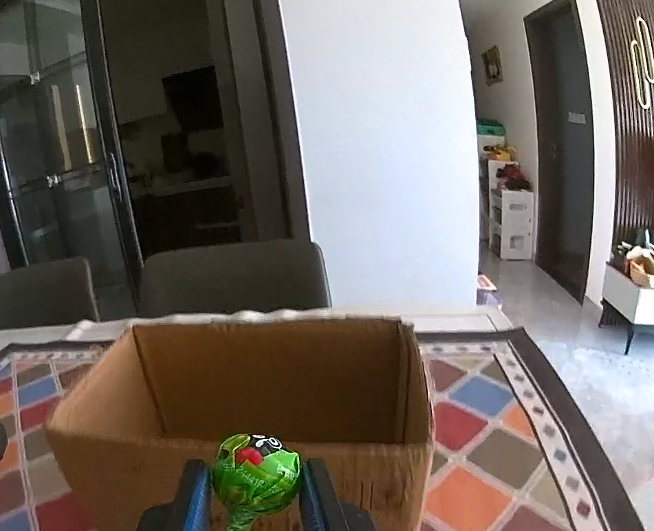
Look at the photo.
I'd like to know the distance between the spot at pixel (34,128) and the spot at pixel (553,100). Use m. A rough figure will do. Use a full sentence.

The estimated distance from the spot at pixel (553,100) to the spot at pixel (34,128) is 3.5 meters.

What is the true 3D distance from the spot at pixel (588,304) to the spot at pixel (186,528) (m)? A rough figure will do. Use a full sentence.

The straight-line distance between the spot at pixel (588,304) and the spot at pixel (186,528) is 2.9 meters.

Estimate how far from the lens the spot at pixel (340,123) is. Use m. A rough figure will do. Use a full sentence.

The camera is separated from the spot at pixel (340,123) by 1.4 meters.

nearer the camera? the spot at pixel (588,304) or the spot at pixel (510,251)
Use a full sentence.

Comparing the spot at pixel (588,304) and the spot at pixel (510,251), the smaller distance from the camera belongs to the spot at pixel (588,304).

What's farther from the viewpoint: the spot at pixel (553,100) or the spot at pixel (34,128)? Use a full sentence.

When the spot at pixel (553,100) and the spot at pixel (34,128) are compared by camera distance, the farther is the spot at pixel (553,100).

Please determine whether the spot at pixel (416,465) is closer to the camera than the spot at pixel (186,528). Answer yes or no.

No.

